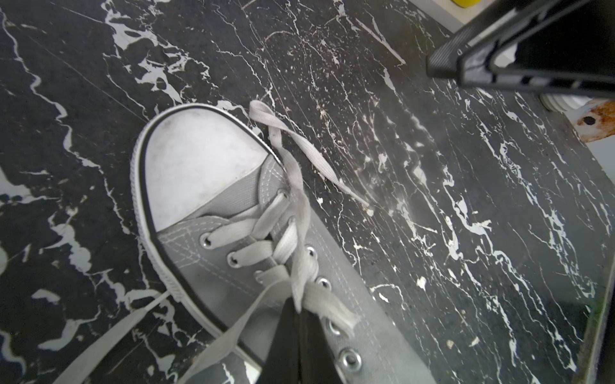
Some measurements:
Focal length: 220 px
Relative to the end effector, the grey shoe at pixel [205, 167] falls on the left.
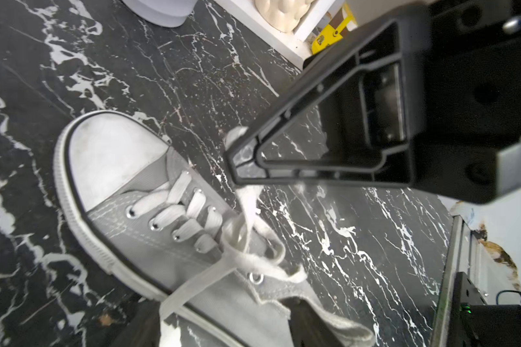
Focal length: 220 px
Relative to the end effector, the shoe at pixel [140, 213] falls on the left.
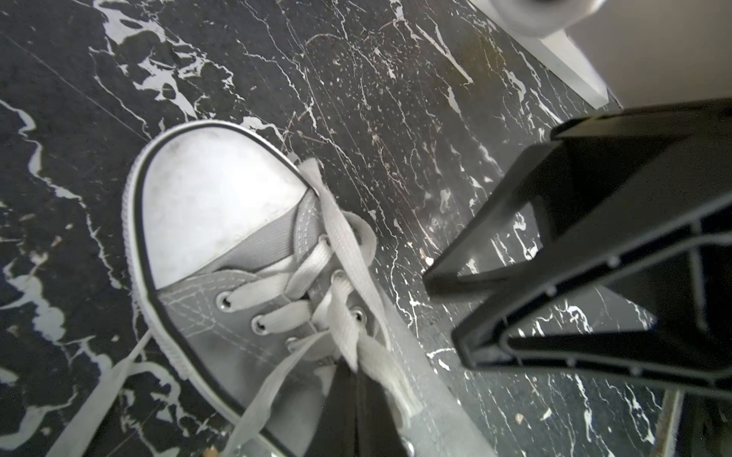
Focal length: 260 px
Relative to the end effector, the grey canvas shoe at pixel [206, 205] falls on the left.
